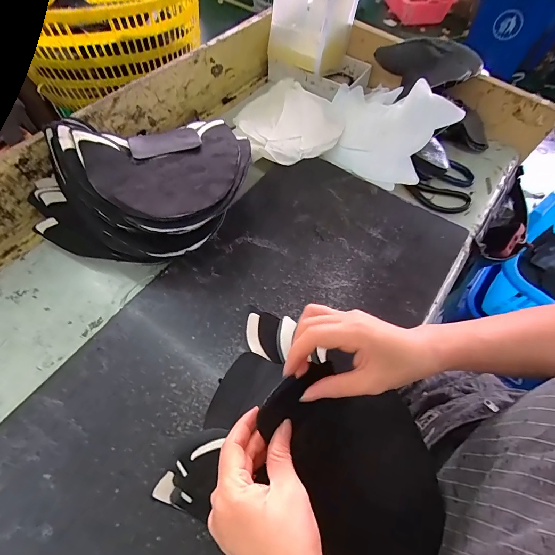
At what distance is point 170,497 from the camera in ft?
0.940

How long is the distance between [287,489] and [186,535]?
126 millimetres

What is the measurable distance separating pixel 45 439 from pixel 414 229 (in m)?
0.495

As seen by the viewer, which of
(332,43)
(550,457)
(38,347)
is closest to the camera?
(550,457)

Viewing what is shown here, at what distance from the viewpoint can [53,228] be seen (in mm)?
446

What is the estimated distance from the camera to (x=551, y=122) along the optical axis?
0.542 meters

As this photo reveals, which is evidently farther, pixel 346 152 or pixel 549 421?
pixel 346 152

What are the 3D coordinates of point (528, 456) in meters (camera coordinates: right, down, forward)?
(0.165, 0.117, 0.213)

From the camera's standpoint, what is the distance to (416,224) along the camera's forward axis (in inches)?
18.18

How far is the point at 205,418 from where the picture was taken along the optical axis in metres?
0.325

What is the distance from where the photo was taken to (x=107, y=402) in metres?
0.332

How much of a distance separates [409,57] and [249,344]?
59.8cm

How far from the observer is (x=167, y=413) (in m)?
0.328

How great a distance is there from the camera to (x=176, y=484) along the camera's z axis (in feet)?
0.945

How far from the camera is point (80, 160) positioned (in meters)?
0.409

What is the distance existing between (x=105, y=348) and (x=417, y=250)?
40.5cm

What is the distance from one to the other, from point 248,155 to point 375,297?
24.6 cm

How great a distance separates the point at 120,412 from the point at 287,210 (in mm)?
321

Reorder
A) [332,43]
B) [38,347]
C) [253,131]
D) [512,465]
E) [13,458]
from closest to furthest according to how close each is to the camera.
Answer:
[512,465]
[13,458]
[38,347]
[253,131]
[332,43]

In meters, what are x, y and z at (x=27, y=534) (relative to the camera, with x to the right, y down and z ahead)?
(-0.212, 0.218, 0.275)

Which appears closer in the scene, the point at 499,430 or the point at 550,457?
the point at 550,457

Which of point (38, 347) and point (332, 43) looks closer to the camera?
point (38, 347)

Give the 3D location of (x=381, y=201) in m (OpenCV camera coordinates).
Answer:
(0.155, -0.114, 0.481)
